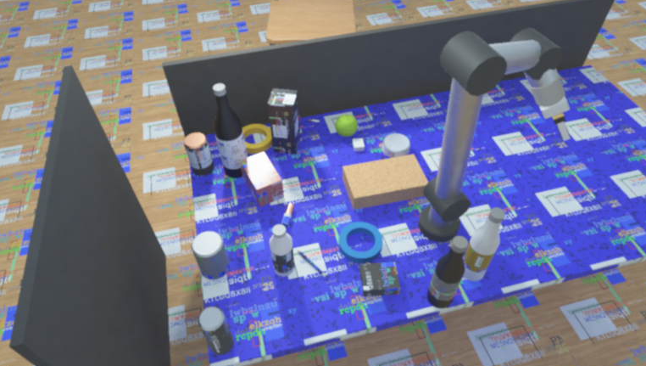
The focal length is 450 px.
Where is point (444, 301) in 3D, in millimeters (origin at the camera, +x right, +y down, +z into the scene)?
(278, 270, 1034)

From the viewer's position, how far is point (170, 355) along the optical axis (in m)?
1.610

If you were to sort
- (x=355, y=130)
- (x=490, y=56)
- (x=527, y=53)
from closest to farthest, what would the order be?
(x=490, y=56), (x=527, y=53), (x=355, y=130)

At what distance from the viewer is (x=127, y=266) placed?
132.5 centimetres

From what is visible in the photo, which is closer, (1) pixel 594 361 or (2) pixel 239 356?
(2) pixel 239 356

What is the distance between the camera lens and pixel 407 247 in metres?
1.178

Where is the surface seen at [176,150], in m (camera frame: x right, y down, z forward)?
(-0.752, -0.165, 2.318)

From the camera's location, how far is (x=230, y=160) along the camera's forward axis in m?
1.293

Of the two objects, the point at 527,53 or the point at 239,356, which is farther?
the point at 239,356

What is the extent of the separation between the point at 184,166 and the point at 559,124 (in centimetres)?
169.8

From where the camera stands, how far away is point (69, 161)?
104.8 centimetres

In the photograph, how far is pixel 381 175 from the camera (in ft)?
4.200

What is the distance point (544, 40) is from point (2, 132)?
103.69 inches

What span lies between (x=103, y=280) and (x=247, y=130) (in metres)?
0.617

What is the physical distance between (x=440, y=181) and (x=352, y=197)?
274 millimetres

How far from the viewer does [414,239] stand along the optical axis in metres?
1.196

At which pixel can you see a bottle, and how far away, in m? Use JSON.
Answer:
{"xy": [228, 134], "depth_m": 1.220}

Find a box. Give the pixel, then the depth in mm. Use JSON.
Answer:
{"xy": [262, 179], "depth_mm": 1242}

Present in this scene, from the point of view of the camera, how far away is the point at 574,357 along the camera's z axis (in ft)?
5.229
